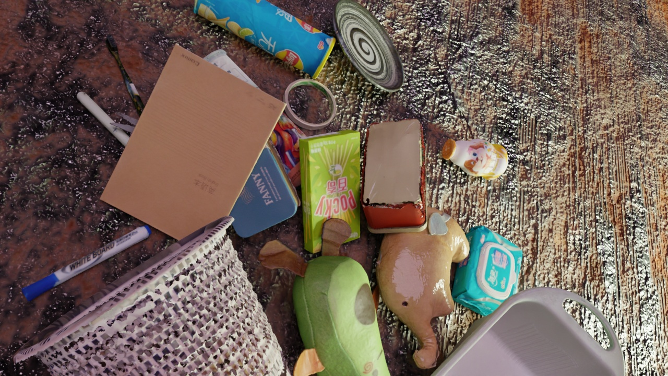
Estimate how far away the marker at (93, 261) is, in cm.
55.5
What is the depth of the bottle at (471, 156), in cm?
81.2
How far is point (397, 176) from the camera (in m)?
0.646
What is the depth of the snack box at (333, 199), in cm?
64.9
